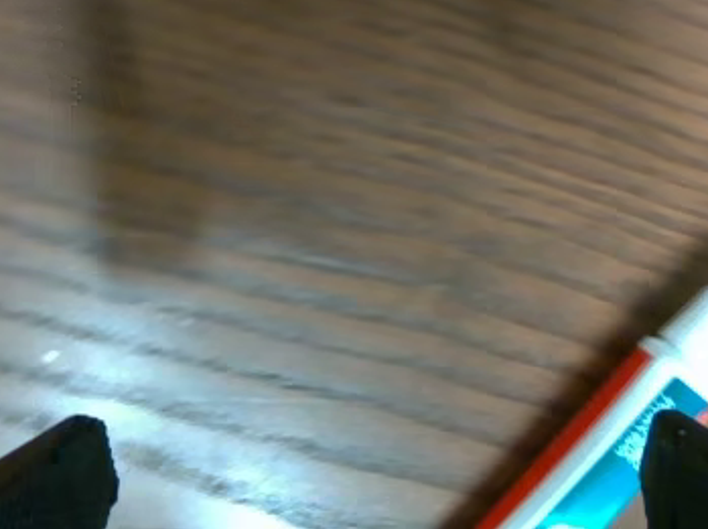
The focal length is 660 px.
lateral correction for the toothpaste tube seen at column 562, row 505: right
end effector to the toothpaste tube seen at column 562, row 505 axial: 39 mm
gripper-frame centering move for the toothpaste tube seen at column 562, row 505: right 48 mm, down 59 mm
